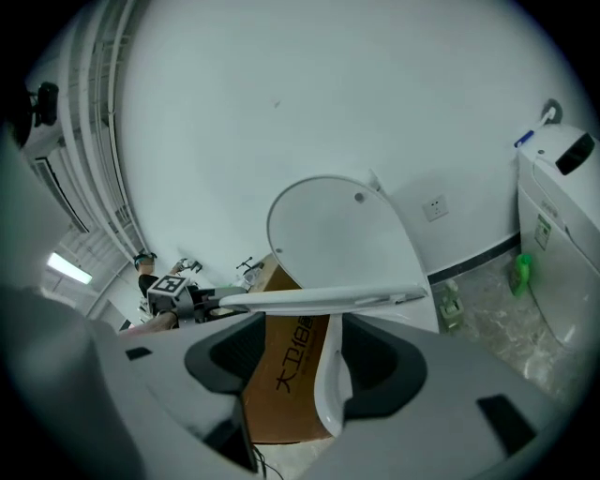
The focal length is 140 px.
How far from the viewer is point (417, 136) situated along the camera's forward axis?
11.04 inches

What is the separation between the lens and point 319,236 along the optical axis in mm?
338

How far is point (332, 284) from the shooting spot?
1.381 feet

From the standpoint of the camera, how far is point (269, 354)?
0.397 meters

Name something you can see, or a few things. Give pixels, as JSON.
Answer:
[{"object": "seat", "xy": [320, 301]}]

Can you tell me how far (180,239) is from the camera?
1.165 metres

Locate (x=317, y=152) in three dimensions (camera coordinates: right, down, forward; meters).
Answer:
(0.051, -0.295, 0.413)

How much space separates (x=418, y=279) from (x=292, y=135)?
558 millimetres

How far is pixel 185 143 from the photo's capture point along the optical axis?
1.641 ft

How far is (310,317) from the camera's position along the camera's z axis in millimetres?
569

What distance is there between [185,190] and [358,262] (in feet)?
3.348

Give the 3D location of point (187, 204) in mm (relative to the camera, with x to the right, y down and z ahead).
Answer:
(-778, -260, 792)

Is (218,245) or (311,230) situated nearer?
(311,230)

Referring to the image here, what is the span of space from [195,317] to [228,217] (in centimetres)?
65.2

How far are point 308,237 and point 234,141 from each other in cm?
48.6

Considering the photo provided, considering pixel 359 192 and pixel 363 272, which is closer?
pixel 359 192

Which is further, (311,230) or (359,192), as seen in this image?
(311,230)

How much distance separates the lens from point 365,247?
0.992 ft
